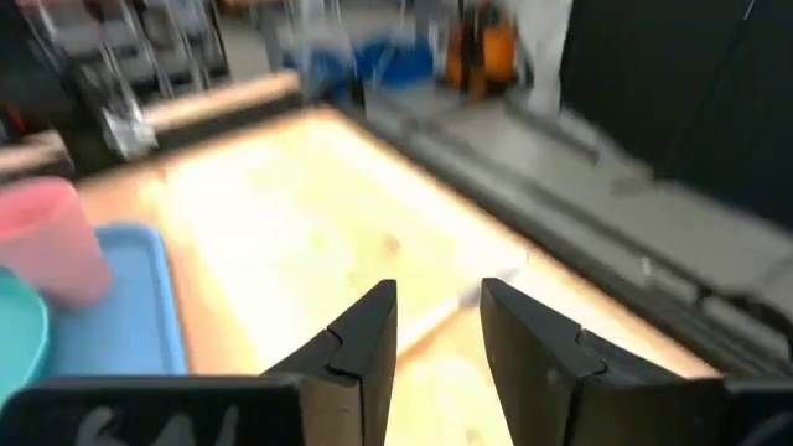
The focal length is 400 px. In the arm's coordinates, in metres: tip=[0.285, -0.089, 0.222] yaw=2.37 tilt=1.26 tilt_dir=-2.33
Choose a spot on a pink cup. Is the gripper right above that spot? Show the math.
Pink cup: pixel (56, 253)
Spot straight below the gripper: below the image
Offset right in the image ≈ -0.323 m
Offset up in the image ≈ 0.186 m
Image right, in the arm's axes = (cos(yaw), sin(yaw)) = (cos(2.37), sin(2.37)) = (-0.717, 0.697)
Image up, in the arm's axes = (-sin(yaw), cos(yaw)) = (-0.697, -0.717)
Move = offset right × image right + offset up × image up = -0.323 × (-0.717, 0.697) + 0.186 × (-0.697, -0.717) = (0.102, -0.358) m
Goal = tip + move = (0.285, -0.089) + (0.102, -0.358) = (0.387, -0.447) m
Length of the move = √(0.102² + (-0.358)²) = 0.372 m
Lined up (within 0.02 m)? 0.372 ≥ 0.02, so no
